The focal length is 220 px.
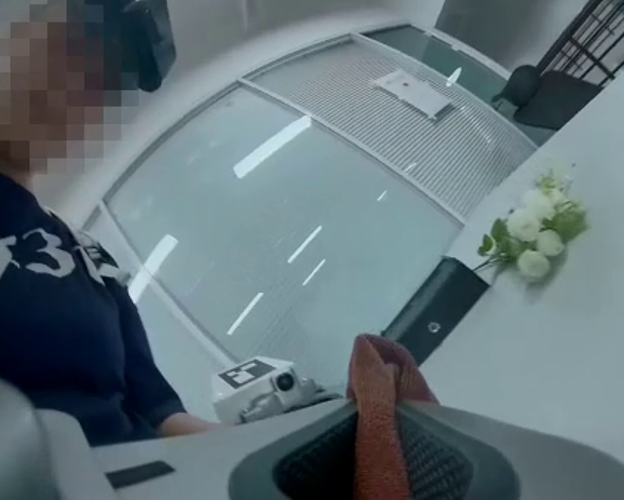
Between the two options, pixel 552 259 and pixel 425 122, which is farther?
pixel 425 122

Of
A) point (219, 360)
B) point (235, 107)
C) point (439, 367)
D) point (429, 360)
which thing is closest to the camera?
point (439, 367)

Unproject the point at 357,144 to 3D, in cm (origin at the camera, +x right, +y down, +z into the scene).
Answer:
(20.7, -54.8, 111.9)

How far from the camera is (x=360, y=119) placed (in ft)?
3.925

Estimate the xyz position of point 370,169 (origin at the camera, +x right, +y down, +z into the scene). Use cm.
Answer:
(26.9, -40.3, 107.2)

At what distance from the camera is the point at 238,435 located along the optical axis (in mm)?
62

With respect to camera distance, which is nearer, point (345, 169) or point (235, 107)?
point (345, 169)

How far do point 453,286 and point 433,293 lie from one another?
3.9 centimetres

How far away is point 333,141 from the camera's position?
1.153 m

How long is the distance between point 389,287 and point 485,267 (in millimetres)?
515

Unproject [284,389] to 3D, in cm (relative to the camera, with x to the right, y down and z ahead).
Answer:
(-3.2, 13.0, 19.3)

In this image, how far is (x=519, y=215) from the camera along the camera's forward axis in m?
0.191

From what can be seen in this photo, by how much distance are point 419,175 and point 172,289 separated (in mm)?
1271

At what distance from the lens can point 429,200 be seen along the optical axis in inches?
38.84

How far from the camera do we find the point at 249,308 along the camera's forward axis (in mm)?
908

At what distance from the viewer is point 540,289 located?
0.571 feet

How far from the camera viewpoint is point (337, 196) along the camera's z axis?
3.399 ft

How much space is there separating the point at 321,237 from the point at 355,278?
230 millimetres

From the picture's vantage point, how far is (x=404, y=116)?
119.6 cm

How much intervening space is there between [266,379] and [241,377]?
32 mm

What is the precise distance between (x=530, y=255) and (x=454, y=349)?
7.26 inches

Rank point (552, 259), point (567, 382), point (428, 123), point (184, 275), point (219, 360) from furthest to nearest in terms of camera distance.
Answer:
1. point (428, 123)
2. point (184, 275)
3. point (219, 360)
4. point (552, 259)
5. point (567, 382)

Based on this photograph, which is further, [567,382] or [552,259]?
[552,259]
